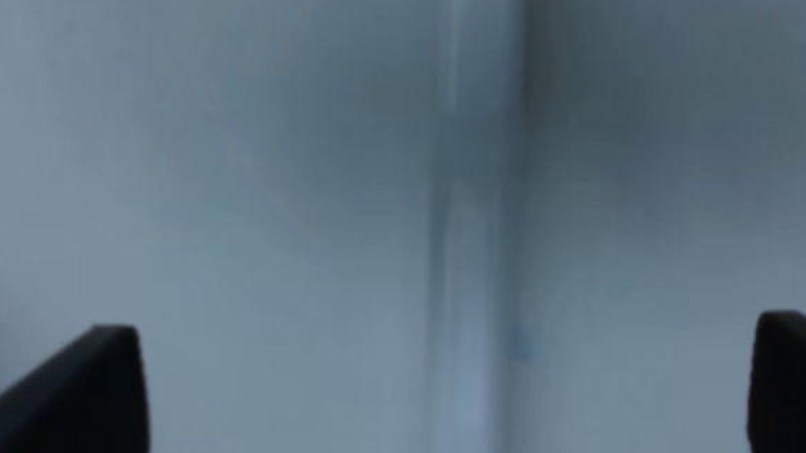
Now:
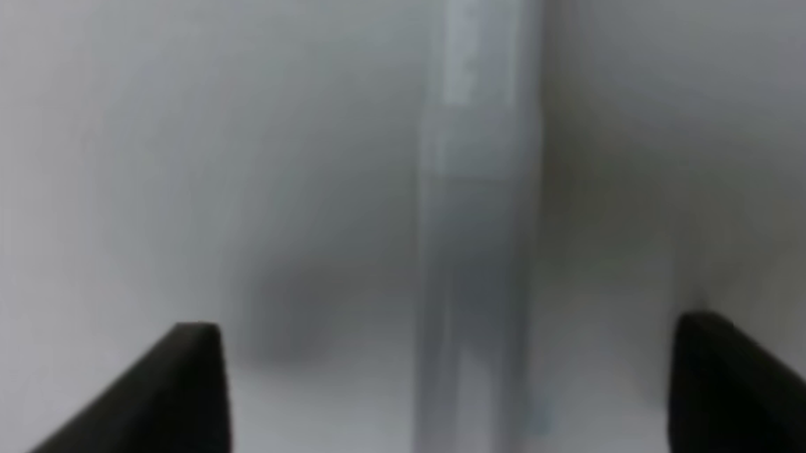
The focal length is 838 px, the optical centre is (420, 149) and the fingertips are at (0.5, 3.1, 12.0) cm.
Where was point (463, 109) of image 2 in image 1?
[462, 114]
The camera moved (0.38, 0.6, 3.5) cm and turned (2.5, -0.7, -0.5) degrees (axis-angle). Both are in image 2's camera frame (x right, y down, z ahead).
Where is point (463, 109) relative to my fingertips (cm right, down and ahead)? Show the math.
In image 1: (462, 114)
Lens distortion: small
With the camera's turn undone = (462, 114) rotated by (-2.5, 0.7, 0.5) degrees = (472, 151)
Disparity in y = 151 - 109 = 42 px
Pixels from centre = 151 - 149 = 2 px
Depth = (focal length · move down - pixels from centre · move ahead) / disparity = (838 · 0.6 - 2 · 3.5) / 42 = (502.8 - 7) / 42 = 495.8 / 42 = 11.8 cm
Right of the camera = (x - centre x) · depth / focal length = (463 - 420) · 11.8 / 838 = 0.6 cm
Down from the camera = (y - centre y) · depth / focal length = (109 - 149) · 11.8 / 838 = -0.6 cm
Offset = (right, down, depth) - fingertips = (0.6, -0.6, 11.8) - (0.5, 3.1, 12.0) = (0.1, -3.7, -0.2) cm
Between the fingers? no
